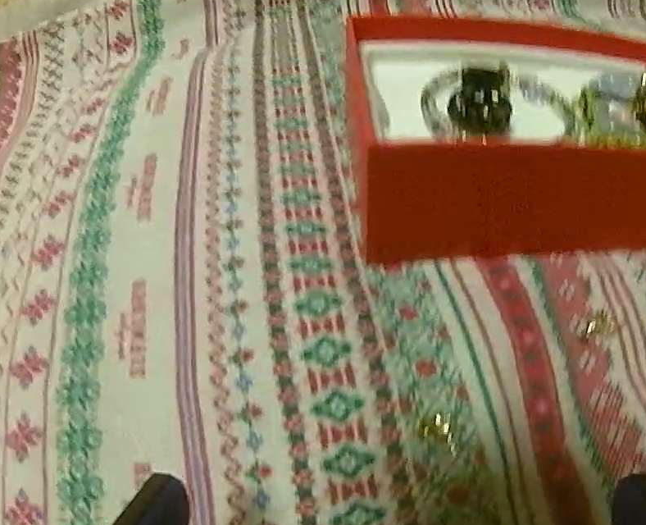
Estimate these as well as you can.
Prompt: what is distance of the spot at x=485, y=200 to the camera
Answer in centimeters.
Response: ~16.1 cm

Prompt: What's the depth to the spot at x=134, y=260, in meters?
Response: ~0.194 m

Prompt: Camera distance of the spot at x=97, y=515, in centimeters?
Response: ~13.8 cm

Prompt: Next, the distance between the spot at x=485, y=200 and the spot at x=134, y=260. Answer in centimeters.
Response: ~13.5 cm

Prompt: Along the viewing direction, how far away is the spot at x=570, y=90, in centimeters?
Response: ~19.6 cm

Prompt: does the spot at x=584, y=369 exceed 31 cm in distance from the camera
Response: No

